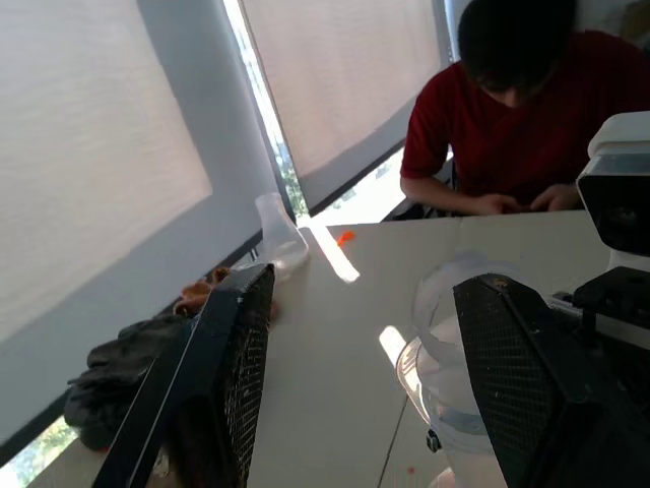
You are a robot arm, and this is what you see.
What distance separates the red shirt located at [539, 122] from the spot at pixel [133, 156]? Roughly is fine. 88 centimetres.
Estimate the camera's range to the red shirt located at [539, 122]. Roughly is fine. 90 centimetres.
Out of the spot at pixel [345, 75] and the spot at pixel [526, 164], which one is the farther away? The spot at pixel [345, 75].
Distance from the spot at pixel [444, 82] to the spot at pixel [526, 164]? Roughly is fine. 28 centimetres.
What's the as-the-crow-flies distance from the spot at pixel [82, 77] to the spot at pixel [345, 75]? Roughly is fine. 83 centimetres.
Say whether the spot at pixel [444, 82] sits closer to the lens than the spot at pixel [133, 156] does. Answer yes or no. No.
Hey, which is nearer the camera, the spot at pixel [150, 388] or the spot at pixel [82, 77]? The spot at pixel [150, 388].
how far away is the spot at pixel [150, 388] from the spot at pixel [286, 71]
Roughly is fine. 120 centimetres.
